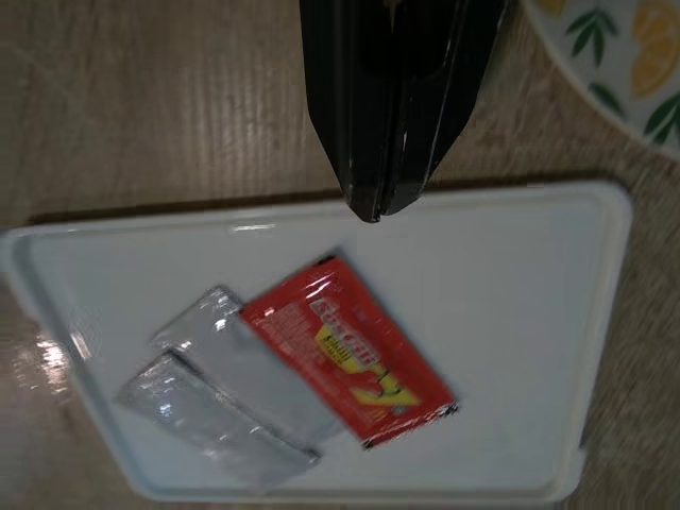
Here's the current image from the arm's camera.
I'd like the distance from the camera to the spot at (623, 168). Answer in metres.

approx. 0.120 metres

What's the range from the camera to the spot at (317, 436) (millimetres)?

approx. 182 millimetres

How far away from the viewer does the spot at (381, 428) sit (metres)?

approx. 0.177 metres

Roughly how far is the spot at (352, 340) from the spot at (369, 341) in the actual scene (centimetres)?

approx. 0.6 centimetres

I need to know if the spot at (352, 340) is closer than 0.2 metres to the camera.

yep

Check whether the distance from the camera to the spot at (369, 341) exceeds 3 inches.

yep

